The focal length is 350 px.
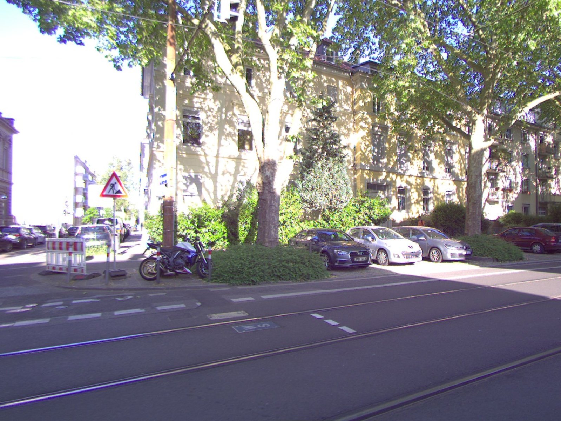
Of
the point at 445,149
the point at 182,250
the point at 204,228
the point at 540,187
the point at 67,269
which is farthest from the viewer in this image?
the point at 540,187

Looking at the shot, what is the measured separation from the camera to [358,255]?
1161 centimetres

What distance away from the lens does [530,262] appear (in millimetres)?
13605

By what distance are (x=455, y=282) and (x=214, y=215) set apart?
12.3 m

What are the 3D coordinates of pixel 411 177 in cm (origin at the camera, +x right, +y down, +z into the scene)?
(1144, -277, 2965)

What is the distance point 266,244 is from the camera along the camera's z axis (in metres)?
11.3

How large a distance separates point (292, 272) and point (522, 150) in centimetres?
4025

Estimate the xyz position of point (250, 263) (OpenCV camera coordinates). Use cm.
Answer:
(-83, 142, 974)

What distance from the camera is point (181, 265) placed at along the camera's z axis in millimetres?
9510

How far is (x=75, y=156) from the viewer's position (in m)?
71.9

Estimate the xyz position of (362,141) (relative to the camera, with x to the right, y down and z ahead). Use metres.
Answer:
(6.34, -5.08, 26.35)

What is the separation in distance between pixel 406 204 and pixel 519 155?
766 inches

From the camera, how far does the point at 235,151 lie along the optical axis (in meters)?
22.3

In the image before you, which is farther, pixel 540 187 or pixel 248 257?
pixel 540 187

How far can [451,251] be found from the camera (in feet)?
45.7

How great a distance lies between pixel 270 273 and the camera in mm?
9723

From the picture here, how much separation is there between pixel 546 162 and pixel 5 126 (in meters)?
58.7

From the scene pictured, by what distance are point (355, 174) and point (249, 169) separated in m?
8.55

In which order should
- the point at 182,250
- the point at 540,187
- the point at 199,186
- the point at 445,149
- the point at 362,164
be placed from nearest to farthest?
the point at 182,250 < the point at 199,186 < the point at 362,164 < the point at 445,149 < the point at 540,187

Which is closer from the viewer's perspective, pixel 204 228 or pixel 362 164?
pixel 204 228

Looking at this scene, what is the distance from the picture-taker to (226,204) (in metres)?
21.8

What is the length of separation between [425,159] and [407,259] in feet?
68.4

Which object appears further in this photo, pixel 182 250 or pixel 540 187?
pixel 540 187
